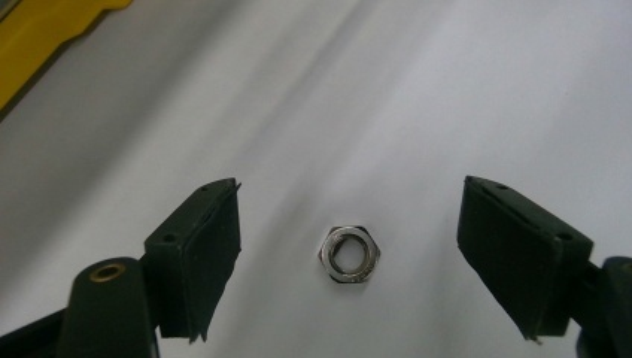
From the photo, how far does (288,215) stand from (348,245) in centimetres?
2.7

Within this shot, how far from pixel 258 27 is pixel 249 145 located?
0.059m

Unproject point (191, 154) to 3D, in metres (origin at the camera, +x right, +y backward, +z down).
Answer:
(-0.055, -0.143, -0.011)

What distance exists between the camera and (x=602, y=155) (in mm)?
134

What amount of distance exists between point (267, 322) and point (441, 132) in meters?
0.107

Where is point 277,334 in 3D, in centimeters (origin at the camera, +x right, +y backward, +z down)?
(-1.5, -12.6, 6.1)

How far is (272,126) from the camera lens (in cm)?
14.4

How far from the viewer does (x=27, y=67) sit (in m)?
0.140

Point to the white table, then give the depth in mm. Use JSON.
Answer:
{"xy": [447, 90], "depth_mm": 143}

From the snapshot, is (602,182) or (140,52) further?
(140,52)

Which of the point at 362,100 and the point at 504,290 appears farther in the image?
the point at 362,100

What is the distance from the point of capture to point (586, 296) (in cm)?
6.3

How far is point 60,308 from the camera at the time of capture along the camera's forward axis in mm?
132

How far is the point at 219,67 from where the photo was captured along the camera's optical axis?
0.151m

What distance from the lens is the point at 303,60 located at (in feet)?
0.491

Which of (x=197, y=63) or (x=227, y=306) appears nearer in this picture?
(x=227, y=306)

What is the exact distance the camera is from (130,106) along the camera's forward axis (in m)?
0.149

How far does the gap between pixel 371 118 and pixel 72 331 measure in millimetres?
123

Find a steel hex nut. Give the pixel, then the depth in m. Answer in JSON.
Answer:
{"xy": [348, 254], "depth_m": 0.130}
